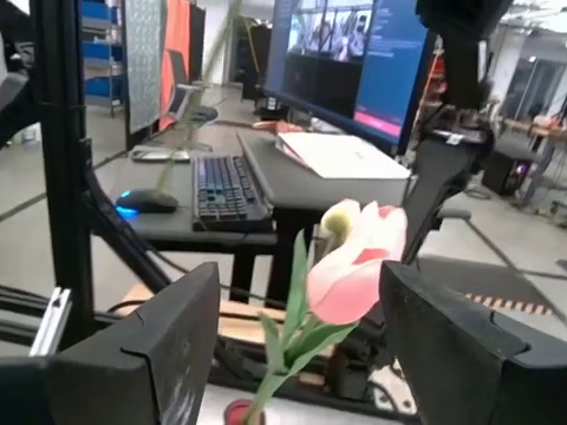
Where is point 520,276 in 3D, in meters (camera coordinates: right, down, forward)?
(1.627, 0.444, 2.691)

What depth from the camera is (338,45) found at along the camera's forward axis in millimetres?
846

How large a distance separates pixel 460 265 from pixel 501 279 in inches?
10.35

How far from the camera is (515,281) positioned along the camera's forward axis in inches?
103.52

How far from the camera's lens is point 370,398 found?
1.594 feet

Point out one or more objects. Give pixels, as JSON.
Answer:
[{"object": "red vase", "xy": [243, 413]}]

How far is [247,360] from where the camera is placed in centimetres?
48.4

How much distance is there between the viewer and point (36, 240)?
87.05 inches

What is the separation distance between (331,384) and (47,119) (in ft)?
1.466

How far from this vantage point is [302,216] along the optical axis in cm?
75.1

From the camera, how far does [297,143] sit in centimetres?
104.9

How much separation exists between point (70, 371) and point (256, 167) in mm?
884

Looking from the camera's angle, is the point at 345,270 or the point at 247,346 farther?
the point at 247,346

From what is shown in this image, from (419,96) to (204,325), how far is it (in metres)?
0.658

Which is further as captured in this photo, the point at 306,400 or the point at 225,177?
the point at 225,177

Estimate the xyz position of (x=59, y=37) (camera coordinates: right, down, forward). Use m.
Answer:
(-0.207, -0.162, 0.341)

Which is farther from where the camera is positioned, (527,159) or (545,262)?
(527,159)

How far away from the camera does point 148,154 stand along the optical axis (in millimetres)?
1107
